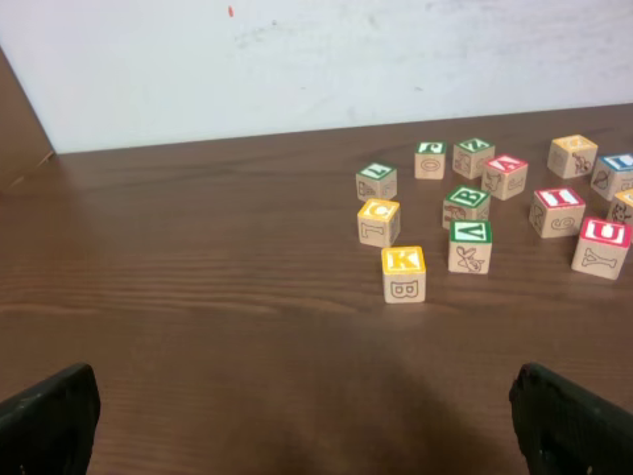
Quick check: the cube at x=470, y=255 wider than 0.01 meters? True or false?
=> true
